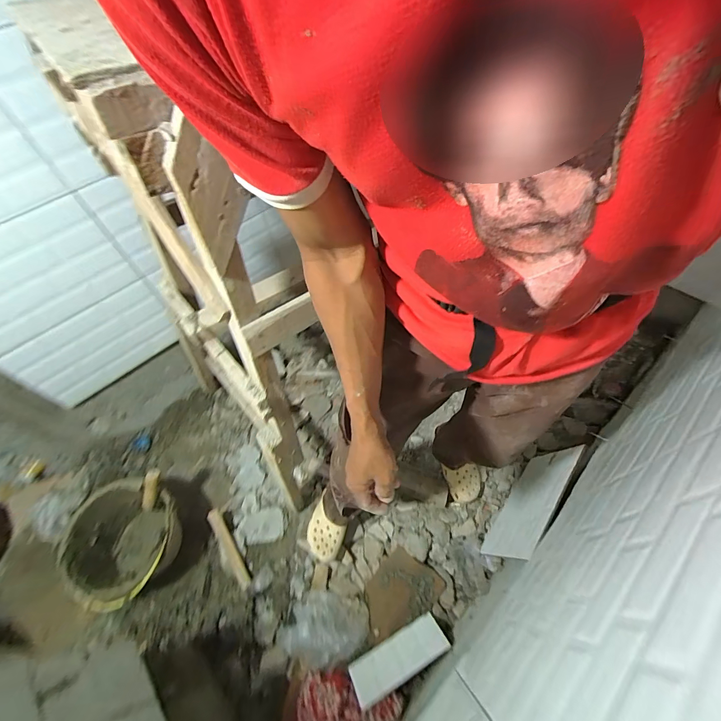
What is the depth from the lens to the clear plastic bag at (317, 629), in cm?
93.5
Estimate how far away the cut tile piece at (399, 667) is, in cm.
89.6
